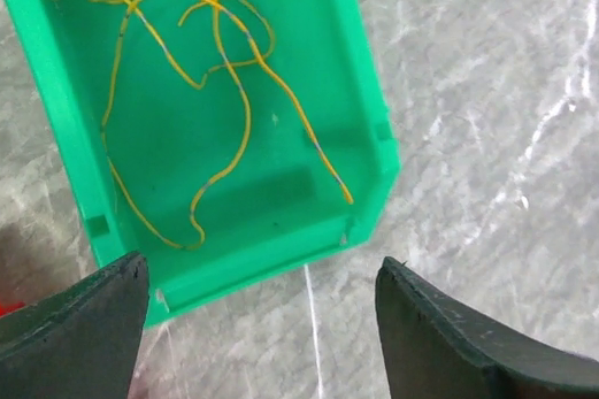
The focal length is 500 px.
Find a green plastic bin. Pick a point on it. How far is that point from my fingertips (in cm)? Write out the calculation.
Where the fingertips would meet: at (262, 263), depth ≈ 14.9 cm
Green plastic bin: at (73, 109), depth ≈ 16.6 cm
Forward = object depth - fingertip depth = 16.6 - 14.9 = 1.7 cm
Right of the fingertips ≈ -6.4 cm
Down from the fingertips ≈ -5.0 cm
Straight-line distance = sqrt(forward^2 + right^2 + down^2) = sqrt(1.7^2 + (-6.4)^2 + (-5.0)^2) = 8.3 cm
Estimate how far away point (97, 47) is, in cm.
23.4
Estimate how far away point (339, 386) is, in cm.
29.2
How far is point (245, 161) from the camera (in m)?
0.262
